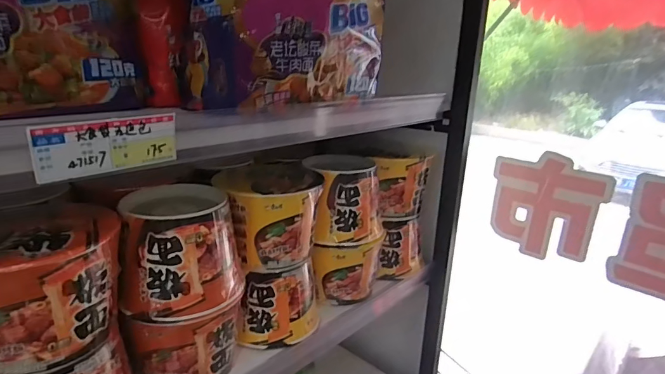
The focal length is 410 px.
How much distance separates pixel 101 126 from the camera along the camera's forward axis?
0.299 metres

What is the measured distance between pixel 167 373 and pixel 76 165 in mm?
263

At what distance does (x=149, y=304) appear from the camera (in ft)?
1.346

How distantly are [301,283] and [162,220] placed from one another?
8.81 inches

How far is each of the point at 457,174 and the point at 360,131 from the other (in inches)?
7.74

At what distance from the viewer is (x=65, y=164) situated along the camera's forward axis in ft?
0.940

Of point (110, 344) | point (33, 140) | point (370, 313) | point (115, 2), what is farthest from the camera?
point (370, 313)

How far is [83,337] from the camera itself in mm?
347

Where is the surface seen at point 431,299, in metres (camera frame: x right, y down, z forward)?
(0.191, 0.220, 0.815)

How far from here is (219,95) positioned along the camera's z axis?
1.410 feet

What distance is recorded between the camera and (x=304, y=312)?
57.0 cm

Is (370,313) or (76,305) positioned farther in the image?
(370,313)

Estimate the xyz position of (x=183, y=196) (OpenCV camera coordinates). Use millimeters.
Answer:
(-171, 11, 467)

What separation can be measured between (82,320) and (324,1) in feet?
1.313

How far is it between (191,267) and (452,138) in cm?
50.2

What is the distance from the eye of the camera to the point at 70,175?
29.2 centimetres

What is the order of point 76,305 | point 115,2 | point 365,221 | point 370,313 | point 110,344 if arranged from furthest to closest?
point 370,313
point 365,221
point 115,2
point 110,344
point 76,305

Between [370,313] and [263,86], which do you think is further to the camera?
[370,313]

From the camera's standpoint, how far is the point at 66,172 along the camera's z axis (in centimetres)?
28.9

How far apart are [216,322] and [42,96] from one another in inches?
11.33

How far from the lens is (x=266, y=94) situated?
43.0cm

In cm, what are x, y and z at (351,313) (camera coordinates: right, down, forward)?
(2.9, 20.4, 66.3)

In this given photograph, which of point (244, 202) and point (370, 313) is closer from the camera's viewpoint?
point (244, 202)
